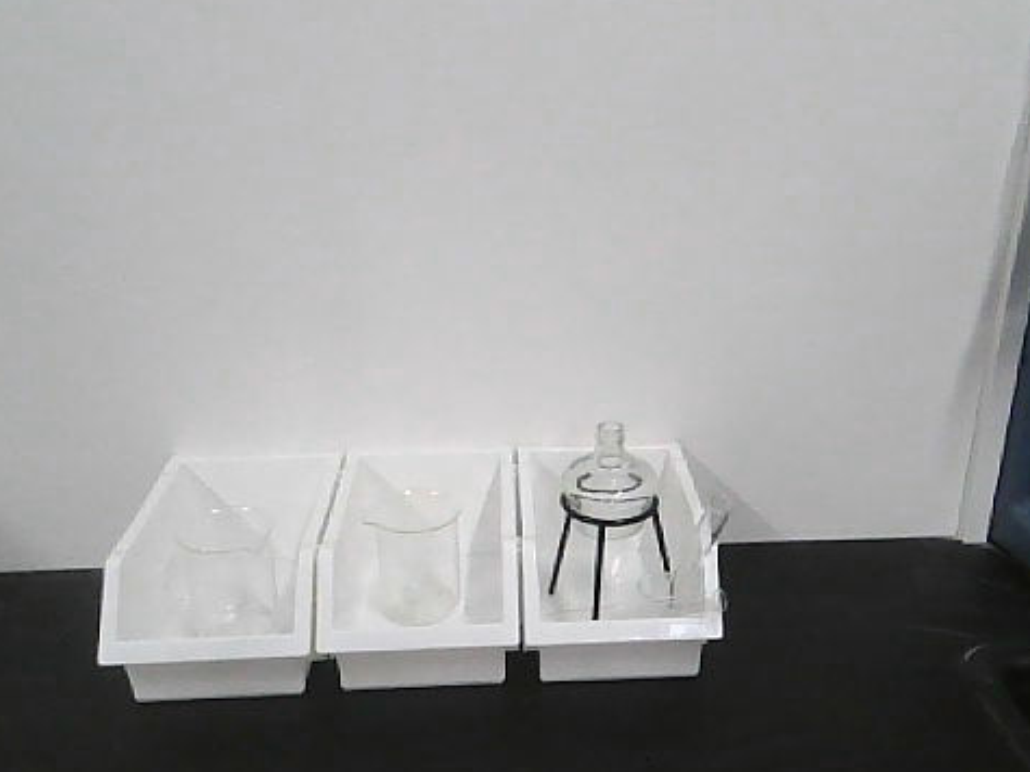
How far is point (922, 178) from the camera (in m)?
0.938
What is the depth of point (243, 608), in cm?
95.7
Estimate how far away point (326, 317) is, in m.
0.939
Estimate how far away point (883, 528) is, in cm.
106.9
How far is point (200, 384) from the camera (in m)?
0.962
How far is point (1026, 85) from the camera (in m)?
0.908
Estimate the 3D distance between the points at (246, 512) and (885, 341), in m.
0.617
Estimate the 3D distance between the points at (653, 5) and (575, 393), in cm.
33.7
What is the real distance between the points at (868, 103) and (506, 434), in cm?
43.0
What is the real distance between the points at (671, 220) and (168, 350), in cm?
46.0
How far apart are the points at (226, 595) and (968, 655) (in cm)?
65.3
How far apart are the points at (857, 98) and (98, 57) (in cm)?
62.2
